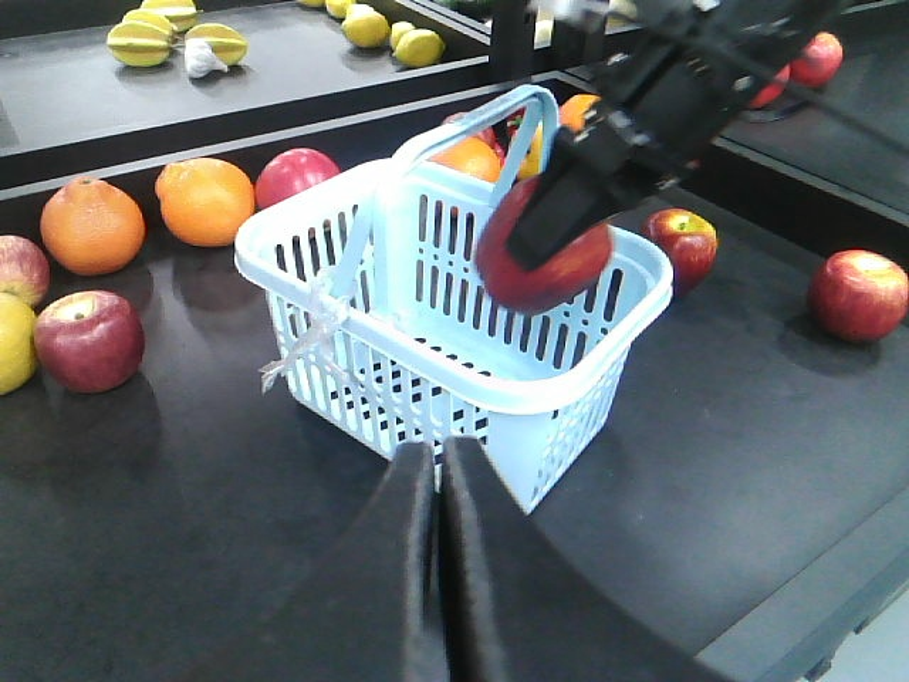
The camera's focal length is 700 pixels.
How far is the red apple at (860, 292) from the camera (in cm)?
60.9
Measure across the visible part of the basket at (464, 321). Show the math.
Real size ≈ 28.9 cm
Opposite edges: (355, 166), (567, 467)
Apparent size = sqrt((567 - 355)^2 + (467 - 166)^2) = 368 px
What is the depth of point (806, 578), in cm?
38.2
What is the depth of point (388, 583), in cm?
7.4
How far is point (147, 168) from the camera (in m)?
0.760
